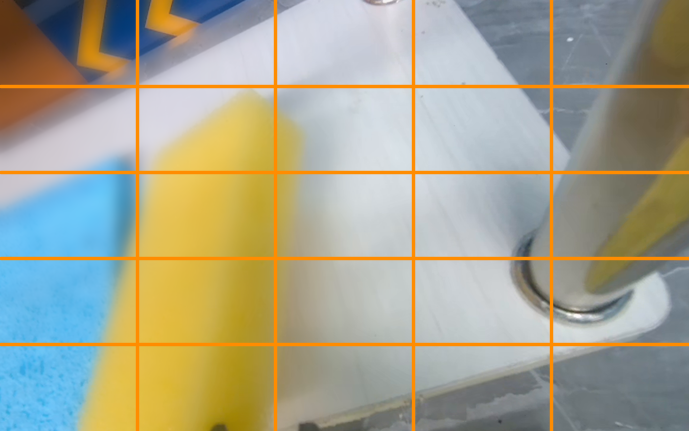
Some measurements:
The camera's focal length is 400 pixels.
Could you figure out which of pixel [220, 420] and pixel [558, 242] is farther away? Pixel [558, 242] is the more distant one.
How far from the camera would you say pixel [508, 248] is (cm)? Depth: 14.8 centimetres.
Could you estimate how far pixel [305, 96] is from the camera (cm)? Its depth is about 19.7 centimetres.
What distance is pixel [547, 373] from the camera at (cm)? About 19.0 centimetres from the camera.
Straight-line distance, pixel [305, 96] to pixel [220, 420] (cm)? I get 14.5 centimetres.
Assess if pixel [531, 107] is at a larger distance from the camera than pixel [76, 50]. No
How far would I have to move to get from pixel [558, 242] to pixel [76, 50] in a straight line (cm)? Estimated: 43.2 centimetres.
